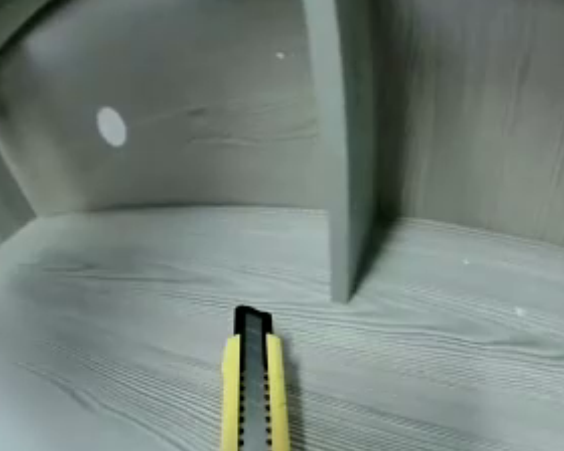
Please tell me the depth of pixel (234, 67) as seen from the camera. The depth is 27.5 cm.
Where in the image do you see the upright divider, and how far from the camera (in cm)? (331, 57), 12.5 cm
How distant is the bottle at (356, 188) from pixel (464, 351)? I can't answer that: there isn't a bottle in the photo.
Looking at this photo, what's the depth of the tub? I can't tell, because I don't see any tub.
Depth reading at pixel (57, 119)? It's about 37.8 cm away.
